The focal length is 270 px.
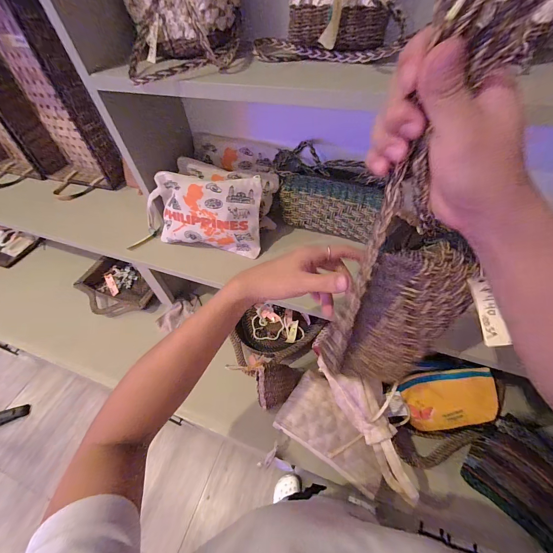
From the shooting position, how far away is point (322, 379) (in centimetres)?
52.5

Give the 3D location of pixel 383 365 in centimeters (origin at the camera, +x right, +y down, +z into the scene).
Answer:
(12.8, 10.7, 32.0)

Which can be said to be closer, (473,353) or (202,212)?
(473,353)

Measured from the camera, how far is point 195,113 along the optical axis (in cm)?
56.6

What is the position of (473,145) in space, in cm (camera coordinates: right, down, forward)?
(10.6, -7.1, 14.4)

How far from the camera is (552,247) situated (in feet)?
0.556

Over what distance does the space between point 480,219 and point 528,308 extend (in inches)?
3.07

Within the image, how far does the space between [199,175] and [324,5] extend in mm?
333

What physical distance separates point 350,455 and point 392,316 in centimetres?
31.5

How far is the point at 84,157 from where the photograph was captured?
772 millimetres

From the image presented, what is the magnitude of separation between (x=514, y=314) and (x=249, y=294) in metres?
0.227

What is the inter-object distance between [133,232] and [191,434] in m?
1.131

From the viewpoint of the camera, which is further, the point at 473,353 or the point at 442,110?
the point at 473,353

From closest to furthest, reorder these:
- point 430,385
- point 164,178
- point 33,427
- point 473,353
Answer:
point 473,353, point 430,385, point 164,178, point 33,427

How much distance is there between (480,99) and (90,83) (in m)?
0.486

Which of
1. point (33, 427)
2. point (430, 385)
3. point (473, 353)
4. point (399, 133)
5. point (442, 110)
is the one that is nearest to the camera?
point (442, 110)

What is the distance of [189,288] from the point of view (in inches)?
26.06

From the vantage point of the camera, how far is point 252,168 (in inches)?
22.77

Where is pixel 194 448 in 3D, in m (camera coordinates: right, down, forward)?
(-0.417, 0.875, 1.362)

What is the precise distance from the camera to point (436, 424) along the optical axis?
451 millimetres

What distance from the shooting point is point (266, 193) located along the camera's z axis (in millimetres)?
530

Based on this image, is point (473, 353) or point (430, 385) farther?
point (430, 385)

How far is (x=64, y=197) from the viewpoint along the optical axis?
0.708 metres
